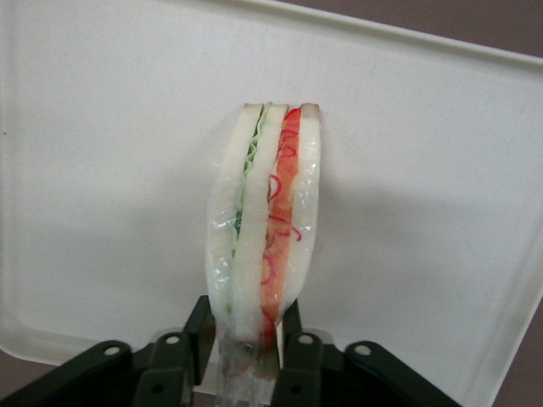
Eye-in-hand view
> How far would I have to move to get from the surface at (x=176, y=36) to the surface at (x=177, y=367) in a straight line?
0.181 m
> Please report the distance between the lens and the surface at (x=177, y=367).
0.098 m
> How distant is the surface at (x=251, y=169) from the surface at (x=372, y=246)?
0.114 m
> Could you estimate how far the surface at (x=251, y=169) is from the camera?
0.153 m
